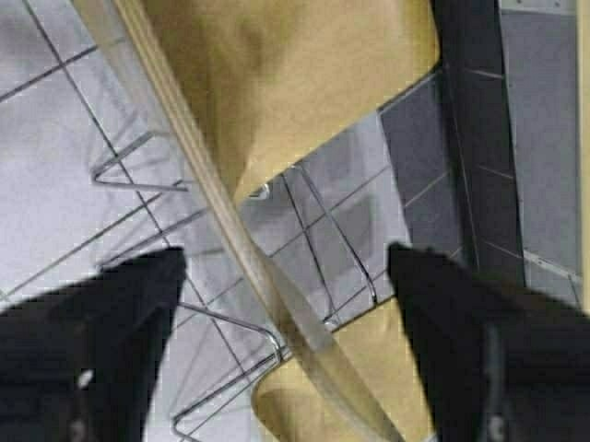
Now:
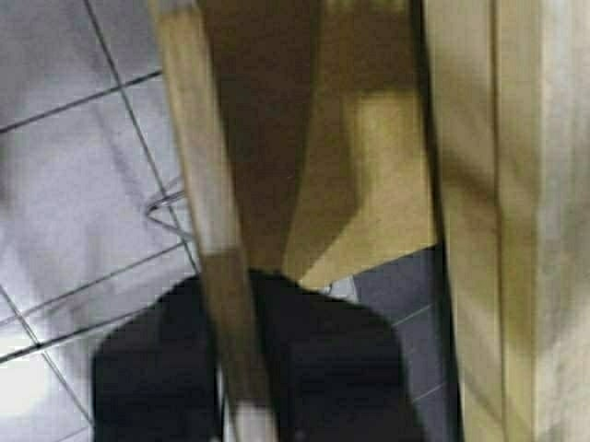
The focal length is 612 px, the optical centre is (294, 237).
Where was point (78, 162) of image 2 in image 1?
[52, 99]
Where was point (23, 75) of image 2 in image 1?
out of view
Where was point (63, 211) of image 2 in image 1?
[45, 146]
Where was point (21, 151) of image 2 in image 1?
out of view
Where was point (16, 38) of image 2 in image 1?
out of view
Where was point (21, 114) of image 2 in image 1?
out of view
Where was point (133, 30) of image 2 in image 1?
out of view
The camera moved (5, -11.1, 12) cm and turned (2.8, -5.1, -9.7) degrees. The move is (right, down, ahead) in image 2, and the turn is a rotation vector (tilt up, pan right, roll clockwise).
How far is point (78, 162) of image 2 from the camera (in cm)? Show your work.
In image 1: (52, 99)
Lens distortion: small
Corrected for the turn = (52, 99) rotated by (-2.8, 5.1, 9.7) degrees = (138, 101)
Disparity in y = 101 - 162 = -61 px
Pixels from centre = 101 - 237 = -136 px
Depth = (focal length × move down - pixels from centre × move ahead) / disparity = (612 × (-11.1) - (-136) × 12) / (-61) = (-6793.2 - (-1632)) / (-61) = -5161.2 / (-61) = 84.6 cm
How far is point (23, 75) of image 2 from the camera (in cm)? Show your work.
In image 1: out of view, so can't triangulate
Depth by eye ≈ 75.9 cm
